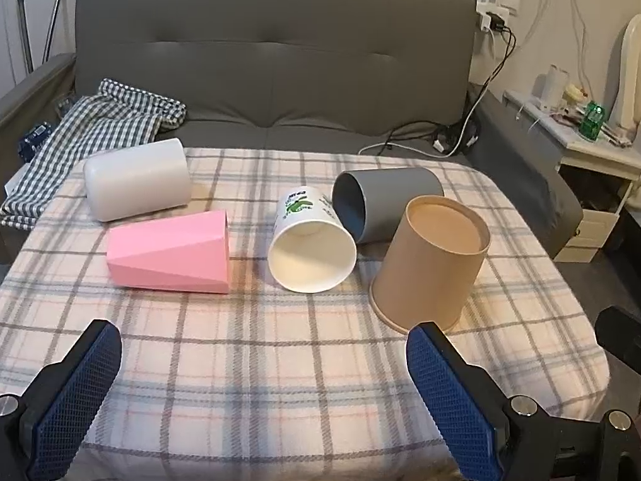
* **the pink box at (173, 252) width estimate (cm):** 5.6
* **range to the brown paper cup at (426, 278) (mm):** 266
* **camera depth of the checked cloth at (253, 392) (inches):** 9.9
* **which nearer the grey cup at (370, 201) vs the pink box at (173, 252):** pink box
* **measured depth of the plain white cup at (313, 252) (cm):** 31.4
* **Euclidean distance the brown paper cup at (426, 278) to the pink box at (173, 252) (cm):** 18.9
